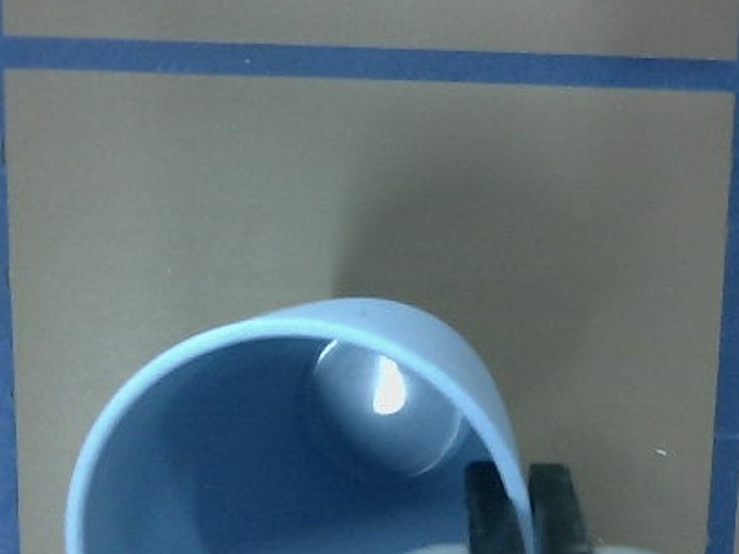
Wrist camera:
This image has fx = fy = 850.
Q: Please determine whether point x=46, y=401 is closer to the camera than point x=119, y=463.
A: Nope.
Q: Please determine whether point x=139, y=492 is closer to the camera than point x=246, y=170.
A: Yep.
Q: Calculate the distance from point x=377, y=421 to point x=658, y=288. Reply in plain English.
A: Estimated: 9.9cm.
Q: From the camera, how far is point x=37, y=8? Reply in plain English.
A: I'd estimate 27.6cm.
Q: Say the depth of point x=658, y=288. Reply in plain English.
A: Depth: 26.7cm.
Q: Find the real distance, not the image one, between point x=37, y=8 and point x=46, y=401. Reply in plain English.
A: ~12.4cm
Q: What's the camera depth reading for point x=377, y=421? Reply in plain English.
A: Somewhere near 26.4cm.
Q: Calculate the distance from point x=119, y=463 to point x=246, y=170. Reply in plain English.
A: approx 13.0cm
